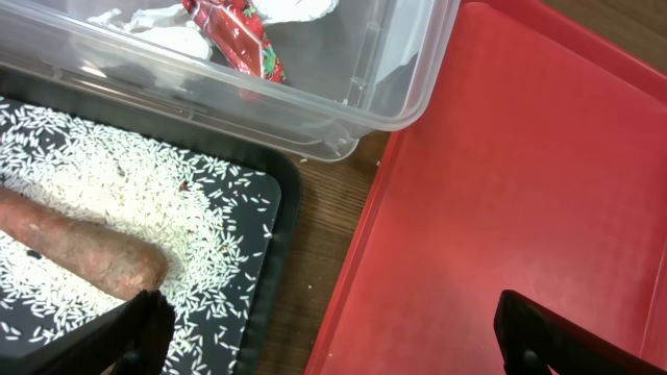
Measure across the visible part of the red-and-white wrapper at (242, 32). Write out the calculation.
Real size ≈ 3.3 cm
Opposite edges: (220, 50), (260, 18)
Apparent size = √((260 − 220)² + (50 − 18)²) = 51 px
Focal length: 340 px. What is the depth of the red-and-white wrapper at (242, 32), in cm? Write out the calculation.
Distance = focal length × real size / apparent size = 340 × 3.3 / 51 = 22.0 cm
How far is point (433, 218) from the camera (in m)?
0.26
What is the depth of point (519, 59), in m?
0.29
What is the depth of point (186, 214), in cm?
22.4
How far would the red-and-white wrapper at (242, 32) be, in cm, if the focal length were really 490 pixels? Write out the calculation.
Distance = focal length × real size / apparent size = 490 × 3.3 / 51 = 31.7 cm
